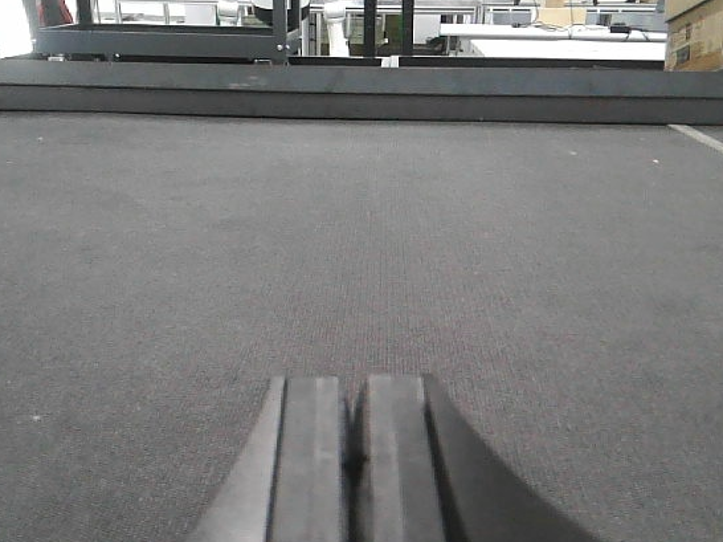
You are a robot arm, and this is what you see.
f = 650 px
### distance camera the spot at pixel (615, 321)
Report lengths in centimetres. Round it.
The spot at pixel (615, 321) sits about 44 cm away.

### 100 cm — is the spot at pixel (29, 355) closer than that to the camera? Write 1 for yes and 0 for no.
1

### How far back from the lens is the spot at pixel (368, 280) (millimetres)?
That's 491 mm.

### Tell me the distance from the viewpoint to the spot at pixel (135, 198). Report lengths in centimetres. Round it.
About 65 cm.

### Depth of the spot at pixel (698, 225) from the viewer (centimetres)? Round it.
Maybe 60 cm.

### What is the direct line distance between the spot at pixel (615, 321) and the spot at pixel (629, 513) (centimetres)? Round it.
Around 17 cm, point to point.

